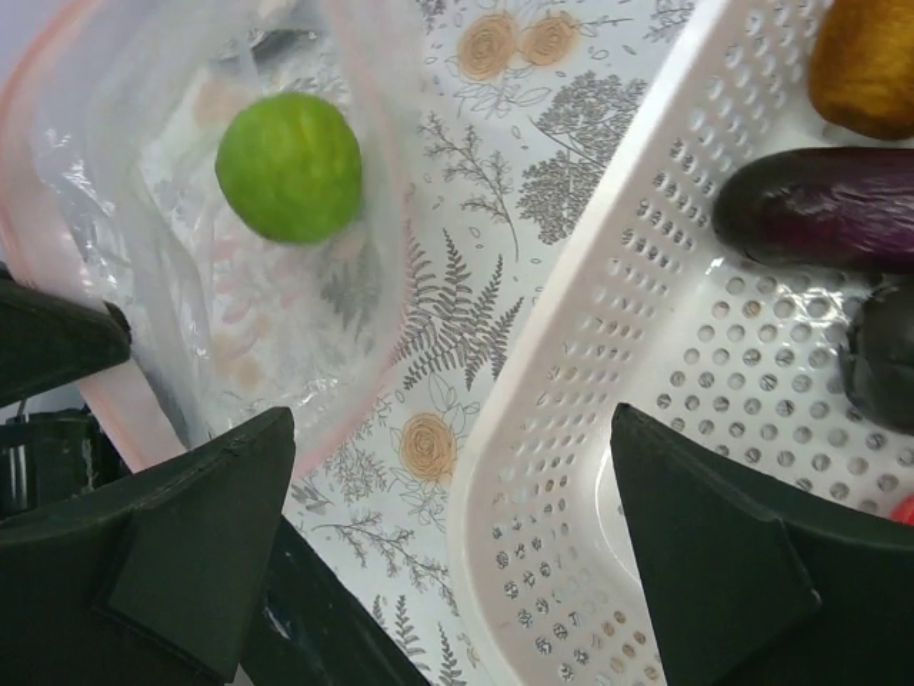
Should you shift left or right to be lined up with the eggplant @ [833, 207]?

right

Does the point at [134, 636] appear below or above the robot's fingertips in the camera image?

below

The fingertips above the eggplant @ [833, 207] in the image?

no

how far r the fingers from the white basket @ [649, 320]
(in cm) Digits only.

13.7

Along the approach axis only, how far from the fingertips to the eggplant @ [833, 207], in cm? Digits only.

7.6

